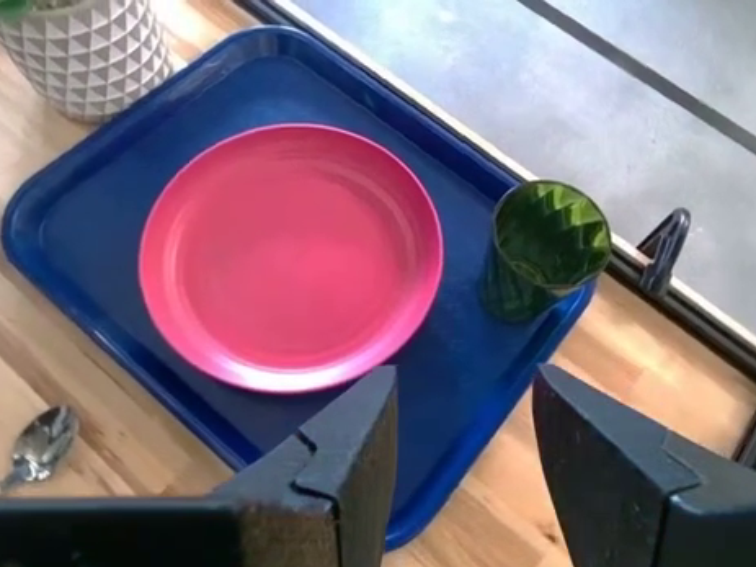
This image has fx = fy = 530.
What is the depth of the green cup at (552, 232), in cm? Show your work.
Actual size ≈ 10.7 cm
Endpoints: (535, 316), (562, 184)
Size in pixels = √((562 - 535)² + (316 - 184)²) = 135 px
Distance from the camera = focal length × actual size / size in pixels = 530 × 10.7 / 135 = 42.0 cm
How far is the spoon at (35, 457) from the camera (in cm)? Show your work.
Actual size ≈ 3.8 cm
Endpoints: (14, 444), (54, 470)
Size in pixels = √((54 - 14)² + (470 - 444)²) = 48 px
Distance from the camera = focal length × actual size / size in pixels = 530 × 3.8 / 48 = 42.0 cm
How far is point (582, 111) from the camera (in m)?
1.717
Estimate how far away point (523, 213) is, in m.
0.425
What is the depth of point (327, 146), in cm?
49.9
